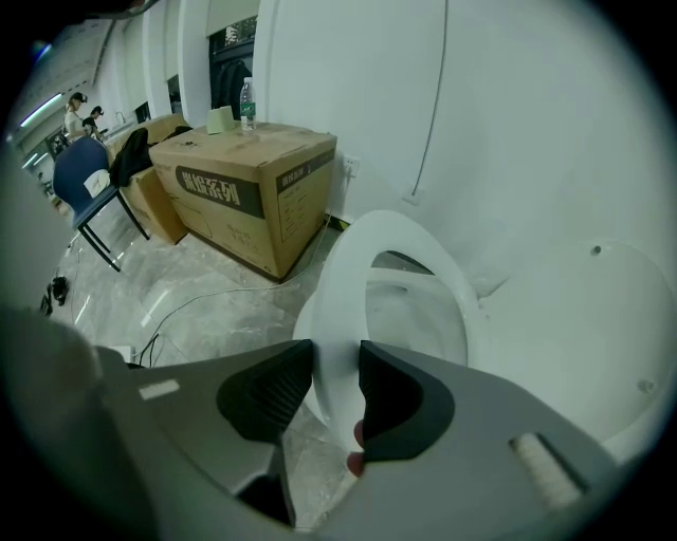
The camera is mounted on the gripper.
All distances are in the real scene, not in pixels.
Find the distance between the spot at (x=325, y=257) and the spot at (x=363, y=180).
Roughly 0.446 meters.
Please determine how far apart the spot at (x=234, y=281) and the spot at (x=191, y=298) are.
Roughly 0.226 meters.
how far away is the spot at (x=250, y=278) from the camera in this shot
Roughly 0.708 meters.
